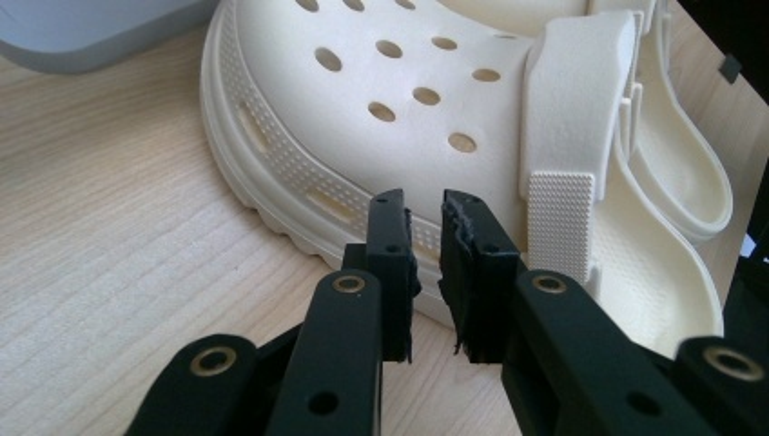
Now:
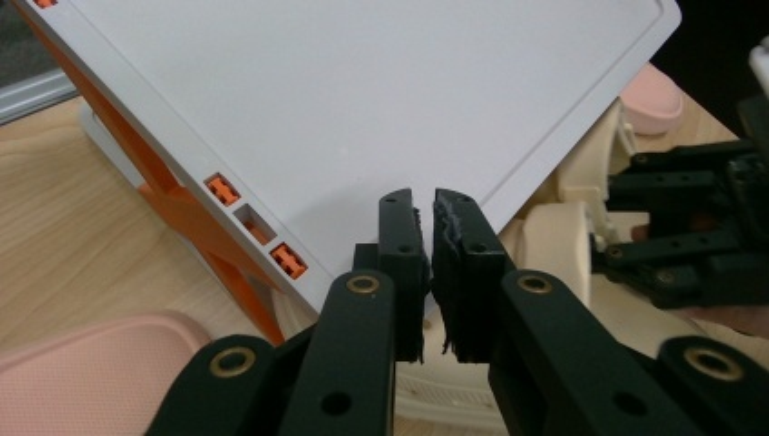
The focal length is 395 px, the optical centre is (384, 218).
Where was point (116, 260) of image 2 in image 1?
out of view
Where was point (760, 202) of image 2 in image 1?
out of view
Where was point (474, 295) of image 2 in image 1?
on the gripper
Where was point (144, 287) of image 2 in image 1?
out of view
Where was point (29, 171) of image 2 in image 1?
out of view
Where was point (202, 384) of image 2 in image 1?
on the gripper
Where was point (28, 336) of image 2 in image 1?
out of view
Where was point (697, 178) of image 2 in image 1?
out of view
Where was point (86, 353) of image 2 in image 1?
out of view
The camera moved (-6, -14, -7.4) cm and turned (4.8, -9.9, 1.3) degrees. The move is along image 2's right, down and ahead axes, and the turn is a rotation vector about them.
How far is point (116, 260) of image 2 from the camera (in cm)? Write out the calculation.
In image 1: out of view, so can't triangulate
Estimated depth: about 25.0 cm
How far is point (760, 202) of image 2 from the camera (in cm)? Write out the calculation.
In image 1: out of view, so can't triangulate
Estimated depth: about 17.0 cm
